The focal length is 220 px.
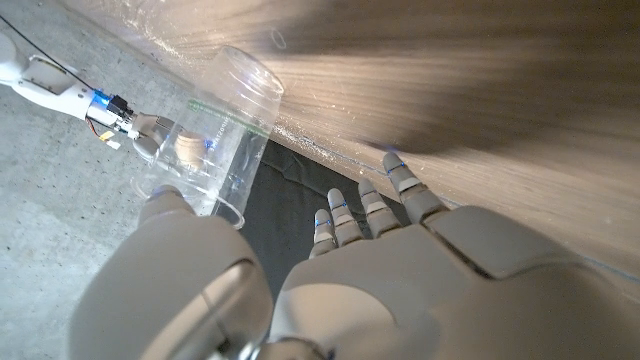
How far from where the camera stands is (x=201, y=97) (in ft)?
0.593

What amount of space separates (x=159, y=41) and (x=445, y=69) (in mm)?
379

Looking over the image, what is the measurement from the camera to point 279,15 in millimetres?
109

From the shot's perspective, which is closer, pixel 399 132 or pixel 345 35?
pixel 345 35

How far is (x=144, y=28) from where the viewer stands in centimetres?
29.1

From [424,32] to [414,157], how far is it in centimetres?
13.2

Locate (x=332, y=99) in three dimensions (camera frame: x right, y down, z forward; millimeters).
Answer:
(13, -61, 171)

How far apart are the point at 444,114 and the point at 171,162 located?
18.5cm

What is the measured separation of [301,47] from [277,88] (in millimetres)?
82

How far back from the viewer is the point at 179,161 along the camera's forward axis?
0.171 metres

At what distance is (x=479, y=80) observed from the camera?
0.263ft

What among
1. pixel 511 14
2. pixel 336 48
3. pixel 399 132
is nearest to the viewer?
pixel 511 14

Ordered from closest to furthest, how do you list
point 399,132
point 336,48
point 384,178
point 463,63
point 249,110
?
point 463,63, point 336,48, point 399,132, point 249,110, point 384,178

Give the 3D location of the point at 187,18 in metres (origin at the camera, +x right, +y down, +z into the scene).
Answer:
(-0.101, -0.121, 0.175)

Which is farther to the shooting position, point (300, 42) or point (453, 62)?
point (300, 42)

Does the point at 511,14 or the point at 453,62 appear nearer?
the point at 511,14

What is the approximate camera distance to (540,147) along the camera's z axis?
0.314 ft

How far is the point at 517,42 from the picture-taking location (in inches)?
2.42

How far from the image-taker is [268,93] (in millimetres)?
196

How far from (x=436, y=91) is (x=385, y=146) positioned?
0.109 metres

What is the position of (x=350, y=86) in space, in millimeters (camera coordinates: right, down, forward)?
(22, -56, 136)

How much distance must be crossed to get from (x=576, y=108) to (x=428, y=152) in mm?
97

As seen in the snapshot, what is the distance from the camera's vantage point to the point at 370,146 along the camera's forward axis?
0.764 feet
